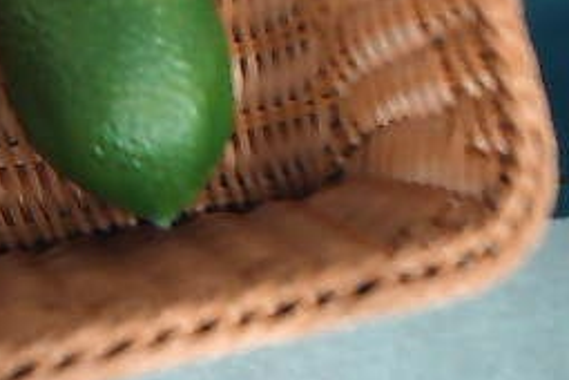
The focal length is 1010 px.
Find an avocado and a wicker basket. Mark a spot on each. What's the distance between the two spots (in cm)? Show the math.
Avocado: pixel (114, 48), depth ≈ 24.1 cm
Wicker basket: pixel (137, 320), depth ≈ 22.8 cm
Difference in the image plane ≈ 6.4 cm
Depth difference = 24.1 − 22.8 = 1.3 cm
Total distance = √(difference in the image plane² + depth difference²) = √(6.4² + 1.3²) = 6.5 cm
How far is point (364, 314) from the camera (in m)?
0.240
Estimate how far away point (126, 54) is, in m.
0.241
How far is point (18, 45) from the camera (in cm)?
25.0
